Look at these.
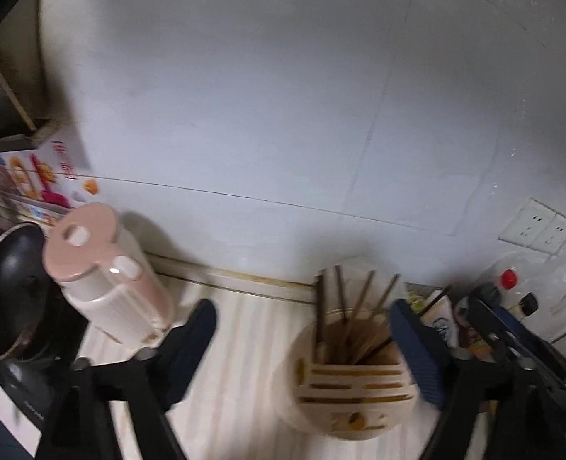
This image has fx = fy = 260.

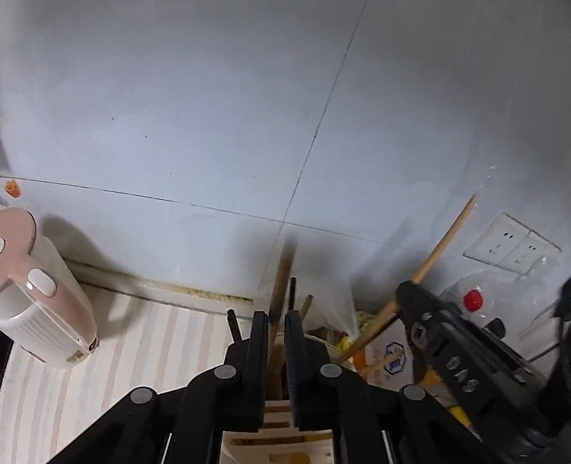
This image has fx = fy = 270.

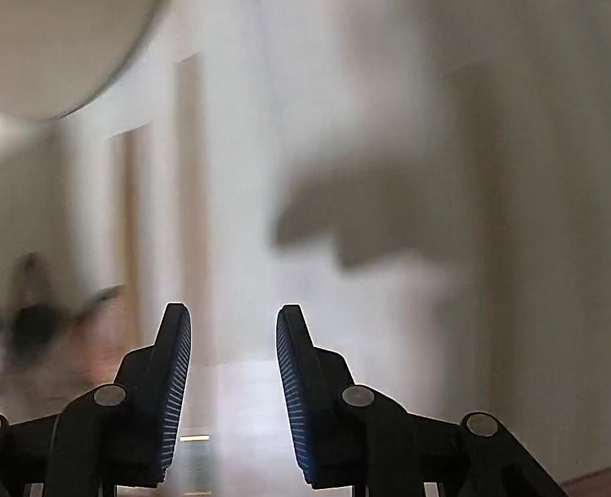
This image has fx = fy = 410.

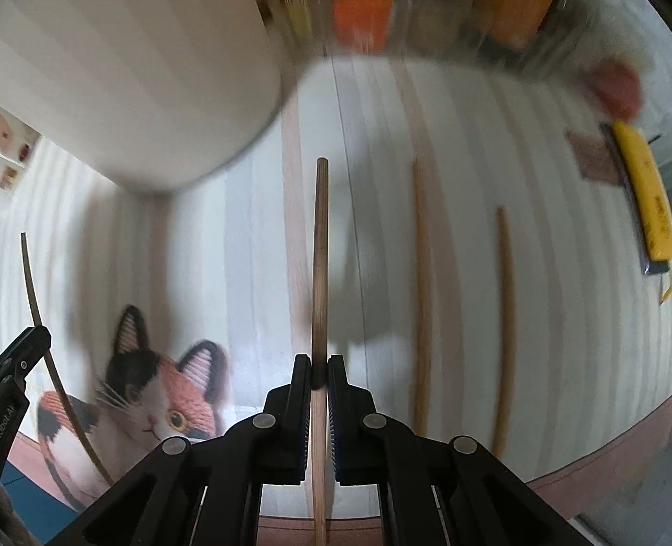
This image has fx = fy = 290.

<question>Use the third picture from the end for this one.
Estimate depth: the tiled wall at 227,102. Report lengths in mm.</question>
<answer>212 mm</answer>
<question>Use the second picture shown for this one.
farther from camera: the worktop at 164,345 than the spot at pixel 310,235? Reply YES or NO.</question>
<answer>YES</answer>
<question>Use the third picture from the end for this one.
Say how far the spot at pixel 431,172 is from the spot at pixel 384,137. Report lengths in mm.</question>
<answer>74 mm</answer>
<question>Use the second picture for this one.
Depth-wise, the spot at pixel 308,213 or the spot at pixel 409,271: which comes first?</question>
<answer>the spot at pixel 308,213</answer>
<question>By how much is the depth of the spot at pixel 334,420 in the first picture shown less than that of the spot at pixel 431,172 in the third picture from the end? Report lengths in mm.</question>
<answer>80 mm</answer>
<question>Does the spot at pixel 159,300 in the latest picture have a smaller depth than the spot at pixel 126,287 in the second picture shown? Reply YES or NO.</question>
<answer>YES</answer>
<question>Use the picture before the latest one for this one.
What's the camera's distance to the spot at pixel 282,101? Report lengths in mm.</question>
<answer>183 mm</answer>
